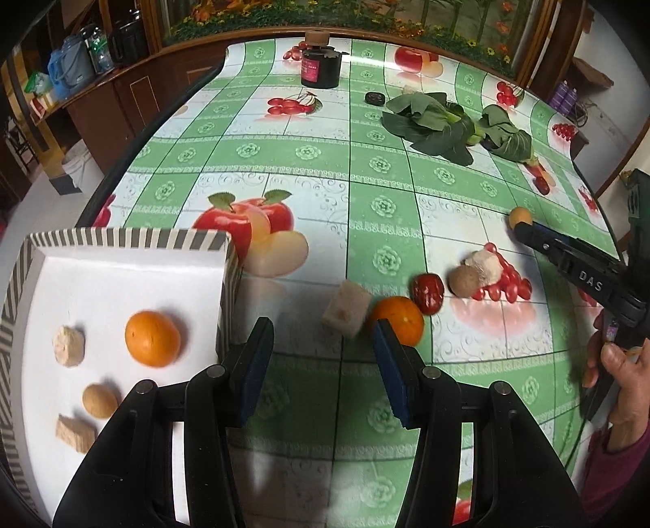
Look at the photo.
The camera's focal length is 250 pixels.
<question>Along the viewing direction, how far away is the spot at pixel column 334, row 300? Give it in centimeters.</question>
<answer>12.8 cm</answer>
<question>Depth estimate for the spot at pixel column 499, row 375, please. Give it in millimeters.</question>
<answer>133 mm</answer>
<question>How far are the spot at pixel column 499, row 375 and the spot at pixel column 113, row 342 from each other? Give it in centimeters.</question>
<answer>26.8 cm</answer>
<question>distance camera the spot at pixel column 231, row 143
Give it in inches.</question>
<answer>8.7 in</answer>
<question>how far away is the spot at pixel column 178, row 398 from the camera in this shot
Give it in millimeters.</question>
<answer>67 mm</answer>
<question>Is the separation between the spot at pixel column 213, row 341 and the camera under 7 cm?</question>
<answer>no</answer>
